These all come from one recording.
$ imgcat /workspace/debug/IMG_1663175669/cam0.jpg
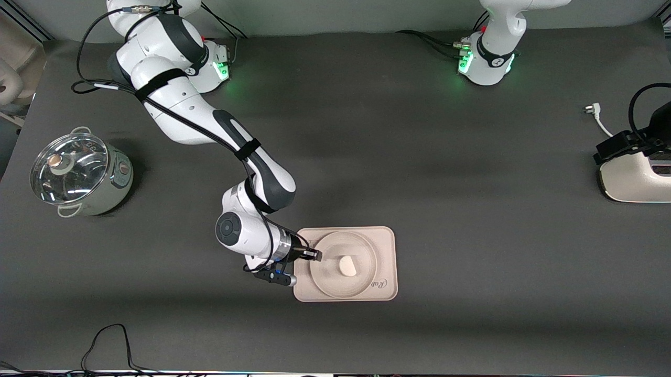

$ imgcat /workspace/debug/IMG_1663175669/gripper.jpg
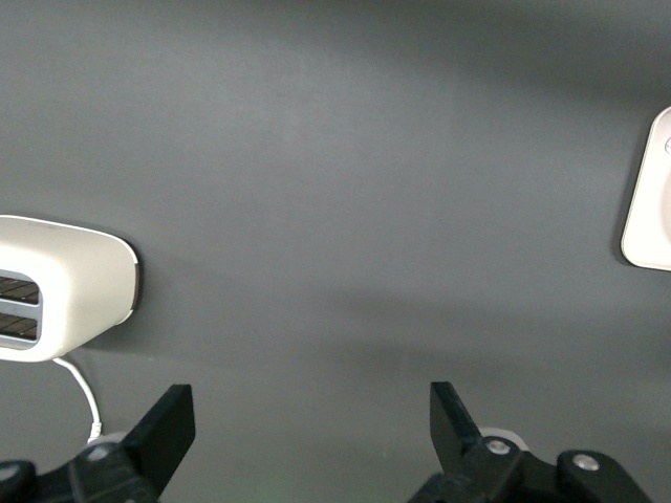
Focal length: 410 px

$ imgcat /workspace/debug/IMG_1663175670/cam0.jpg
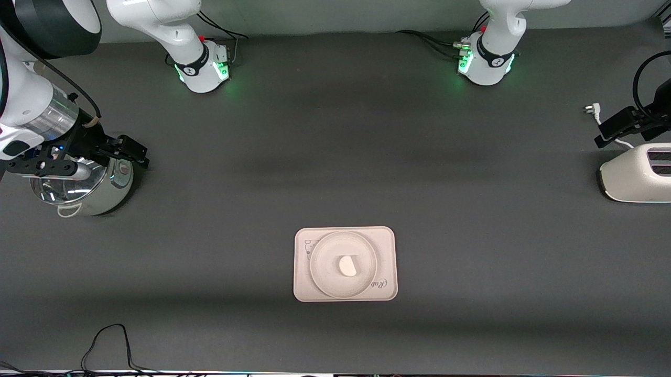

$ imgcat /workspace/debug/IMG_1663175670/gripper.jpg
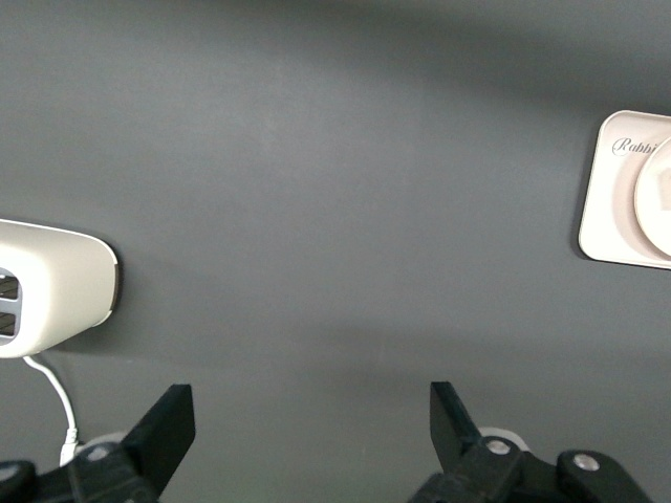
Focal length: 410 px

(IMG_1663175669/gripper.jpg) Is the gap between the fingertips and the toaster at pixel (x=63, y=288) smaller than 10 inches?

No

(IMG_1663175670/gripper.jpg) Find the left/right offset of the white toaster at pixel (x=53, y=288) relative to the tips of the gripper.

Looks like 12.1 inches left.

